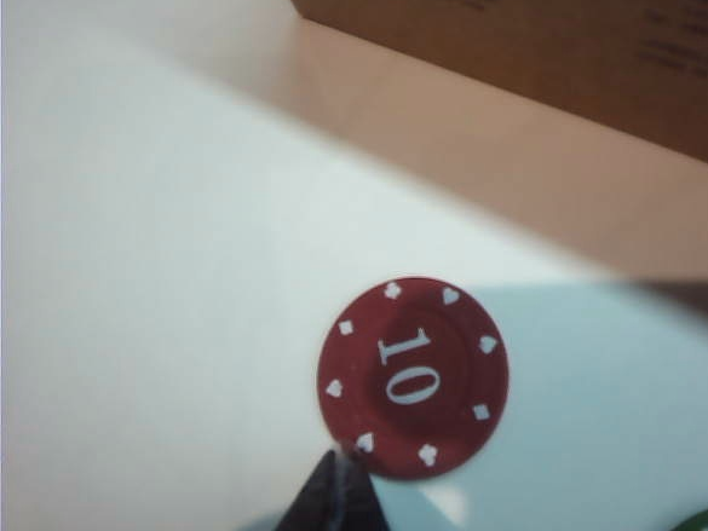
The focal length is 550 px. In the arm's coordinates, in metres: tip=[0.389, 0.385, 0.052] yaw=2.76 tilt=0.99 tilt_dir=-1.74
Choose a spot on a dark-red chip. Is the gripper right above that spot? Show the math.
Dark-red chip: pixel (412, 376)
Spot straight below the gripper: (366, 455)
Error right in the image ≈ 0.009 m
Error up in the image ≈ 0.014 m
Image right, in the arm's axes = (cos(yaw), sin(yaw)) = (cos(2.76), sin(2.76)) = (-0.928, 0.372)
Image up, in the arm's axes = (-sin(yaw), cos(yaw)) = (-0.372, -0.928)
Move = error right * image right + error up * image up = 0.009 * (-0.928, 0.372) + 0.014 * (-0.372, -0.928) = (-0.014, -0.010) m
Target = tip + move = (0.389, 0.385) + (-0.014, -0.010) = (0.375, 0.375) m
Distance to move = sqrt((-0.014)^2 + (-0.010)^2) = 0.017 m
Lined up (within 0.02 m)? 0.017 < 0.02, so yes
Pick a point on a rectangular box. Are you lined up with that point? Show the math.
Rectangular box: pixel (545, 23)
Spot straight below the gripper: (366, 455)
Error right in the image ≈ 0.041 m
Error up in the image ≈ 0.070 m
Image right, in the arm's axes = (cos(yaw), sin(yaw)) = (cos(2.76), sin(2.76)) = (-0.928, 0.372)
Image up, in the arm's axes = (-sin(yaw), cos(yaw)) = (-0.372, -0.928)
Move = error right * image right + error up * image up = 0.041 * (-0.928, 0.372) + 0.070 * (-0.372, -0.928) = (-0.064, -0.050) m
Target = tip + move = (0.389, 0.385) + (-0.064, -0.050) = (0.325, 0.335) m
Distance to move = sqrt((-0.064)^2 + (-0.050)^2) = 0.081 m
Lined up (within 0.02 m)? 0.081 >= 0.02, so no
